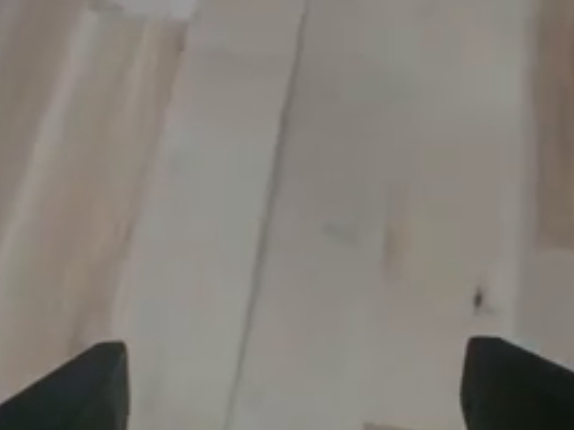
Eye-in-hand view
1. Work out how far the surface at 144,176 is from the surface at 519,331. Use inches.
~5.6 inches.
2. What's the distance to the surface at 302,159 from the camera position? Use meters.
~0.295 meters.
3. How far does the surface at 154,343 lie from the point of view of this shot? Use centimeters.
~25.8 centimeters.
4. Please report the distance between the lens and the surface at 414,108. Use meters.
~0.309 meters.
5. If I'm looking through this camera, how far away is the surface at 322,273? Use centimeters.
~27.5 centimeters.
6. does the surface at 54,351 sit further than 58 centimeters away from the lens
No.
